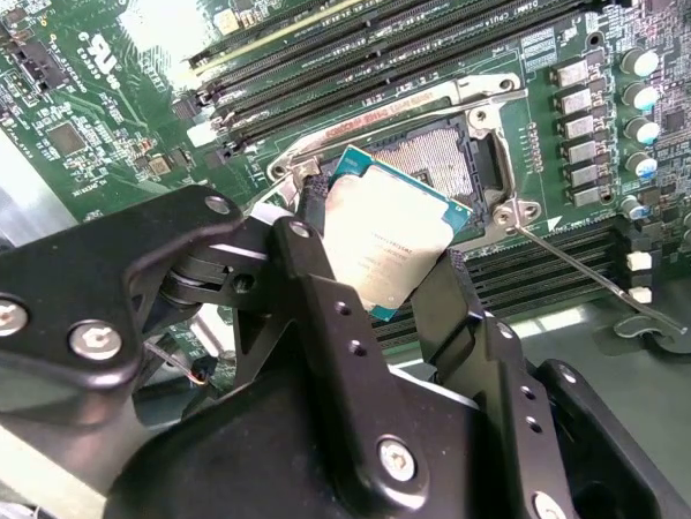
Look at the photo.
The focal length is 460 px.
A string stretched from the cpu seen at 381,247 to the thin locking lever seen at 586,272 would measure 11.2 cm.
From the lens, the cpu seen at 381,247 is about 15.2 cm away.
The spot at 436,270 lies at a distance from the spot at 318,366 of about 8.9 cm.
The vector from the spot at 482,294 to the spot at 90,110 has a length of 18.8 cm.
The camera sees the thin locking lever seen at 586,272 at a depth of 20.6 cm.
